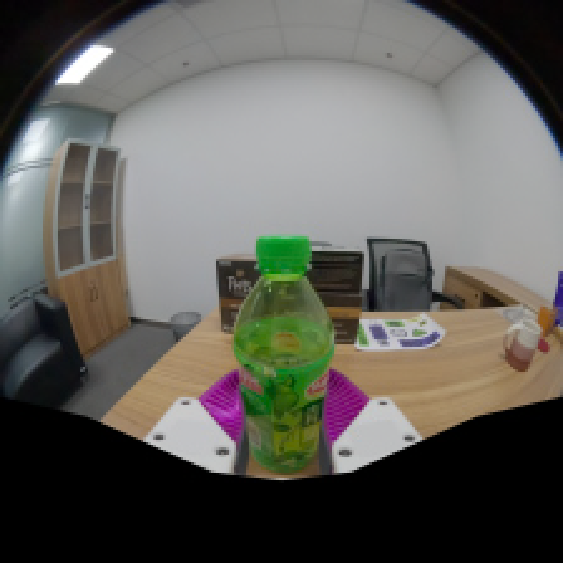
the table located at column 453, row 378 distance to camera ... 232 mm
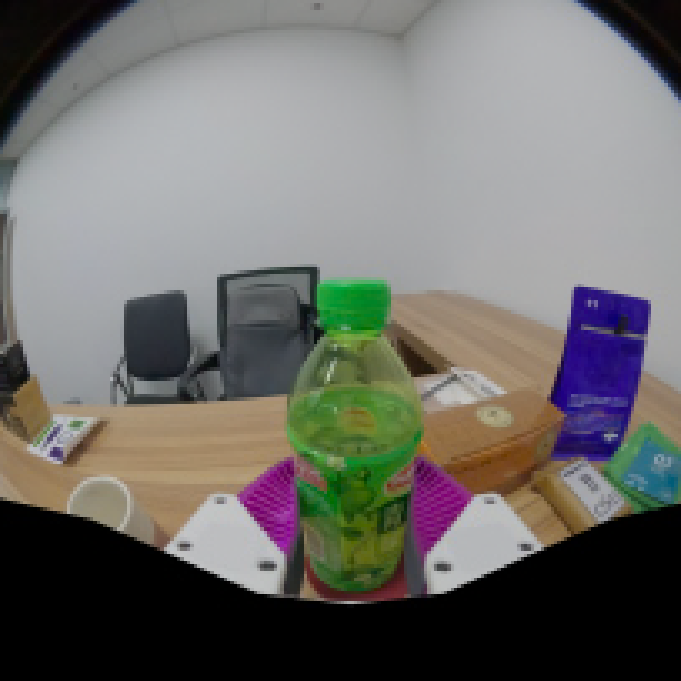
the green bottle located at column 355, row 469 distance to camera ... 87 mm
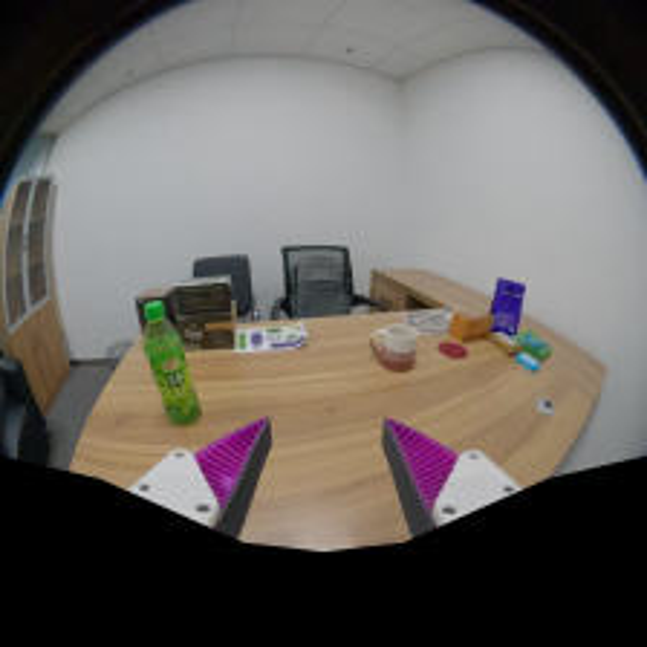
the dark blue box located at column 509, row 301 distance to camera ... 665 mm
